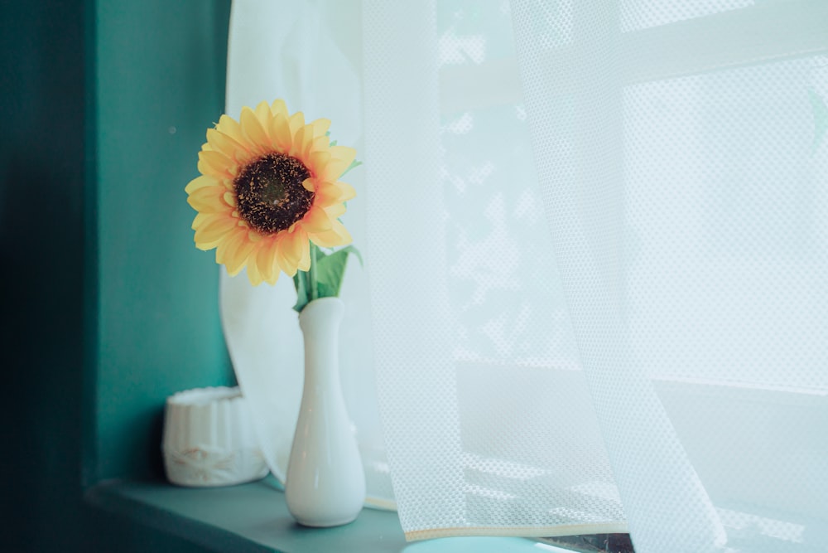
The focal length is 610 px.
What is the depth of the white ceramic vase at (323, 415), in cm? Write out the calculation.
Endpoints: (325, 297), (325, 527)
True size ≈ 28.8 cm
Size in pixels = 527 − 297 = 230 px
Depth = focal length × true size / size in pixels = 610 × 28.8 / 230 = 76.4 cm
